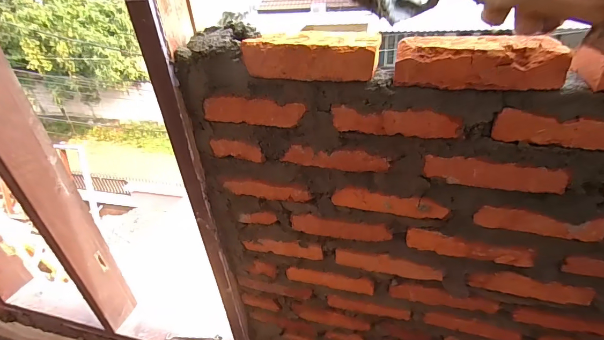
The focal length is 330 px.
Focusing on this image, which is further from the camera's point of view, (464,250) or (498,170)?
(464,250)

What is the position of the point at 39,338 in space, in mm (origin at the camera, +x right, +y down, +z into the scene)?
(-1170, 752, 1469)

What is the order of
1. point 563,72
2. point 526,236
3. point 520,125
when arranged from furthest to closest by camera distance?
point 526,236, point 520,125, point 563,72

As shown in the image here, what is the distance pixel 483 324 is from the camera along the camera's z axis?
2.186 ft

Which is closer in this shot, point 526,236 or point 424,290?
point 526,236

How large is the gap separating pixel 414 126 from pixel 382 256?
27.6 centimetres

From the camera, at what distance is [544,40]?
0.421 metres

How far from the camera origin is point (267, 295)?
819mm

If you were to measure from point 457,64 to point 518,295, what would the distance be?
436 mm

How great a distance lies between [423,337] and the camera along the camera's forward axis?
75.1 centimetres

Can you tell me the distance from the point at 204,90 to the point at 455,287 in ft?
1.876

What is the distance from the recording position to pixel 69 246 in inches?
39.04

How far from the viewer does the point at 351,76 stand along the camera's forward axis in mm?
454

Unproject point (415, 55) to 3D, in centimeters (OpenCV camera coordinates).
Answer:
(14.5, -14.6, 42.0)

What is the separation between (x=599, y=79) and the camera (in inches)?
14.90

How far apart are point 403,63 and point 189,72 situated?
0.327 metres

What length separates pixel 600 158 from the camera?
16.59 inches

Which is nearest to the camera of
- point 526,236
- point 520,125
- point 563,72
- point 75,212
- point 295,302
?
point 563,72

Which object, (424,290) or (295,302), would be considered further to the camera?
(295,302)

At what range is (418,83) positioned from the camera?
0.434 m

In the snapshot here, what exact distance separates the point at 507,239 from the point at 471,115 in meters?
0.228

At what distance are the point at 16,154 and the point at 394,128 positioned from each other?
922mm

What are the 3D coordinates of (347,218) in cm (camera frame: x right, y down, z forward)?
(8.4, 8.9, 60.2)
